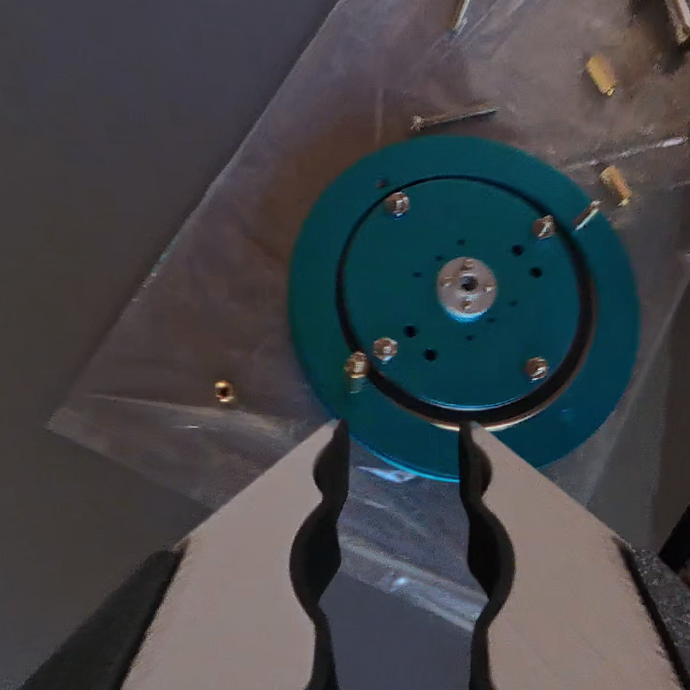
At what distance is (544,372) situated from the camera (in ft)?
0.620

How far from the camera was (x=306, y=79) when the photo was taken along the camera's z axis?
0.261 metres

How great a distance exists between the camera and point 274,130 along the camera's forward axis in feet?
0.827

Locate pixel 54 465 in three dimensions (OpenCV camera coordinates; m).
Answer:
(-0.093, 0.042, 0.201)

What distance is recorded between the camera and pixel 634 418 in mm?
216

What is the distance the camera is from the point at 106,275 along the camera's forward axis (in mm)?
227

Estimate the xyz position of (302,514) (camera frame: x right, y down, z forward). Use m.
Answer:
(-0.007, 0.030, 0.099)

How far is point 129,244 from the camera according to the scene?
23.2 centimetres

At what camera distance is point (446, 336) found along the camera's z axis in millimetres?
197

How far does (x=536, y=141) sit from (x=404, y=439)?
145 millimetres

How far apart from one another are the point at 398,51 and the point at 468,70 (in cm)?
2.9

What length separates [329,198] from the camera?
0.214 metres

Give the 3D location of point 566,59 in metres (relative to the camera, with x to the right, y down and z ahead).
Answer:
(0.095, -0.114, 0.273)

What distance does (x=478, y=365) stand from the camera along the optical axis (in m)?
0.194
